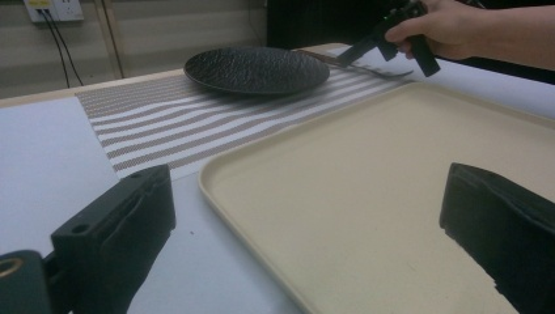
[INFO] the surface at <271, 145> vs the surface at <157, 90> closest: the surface at <271, 145>
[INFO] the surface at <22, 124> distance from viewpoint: 0.289 metres
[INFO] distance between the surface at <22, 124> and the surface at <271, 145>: 0.258 metres
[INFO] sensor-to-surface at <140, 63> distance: 1.406 metres
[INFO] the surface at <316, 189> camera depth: 0.224 metres
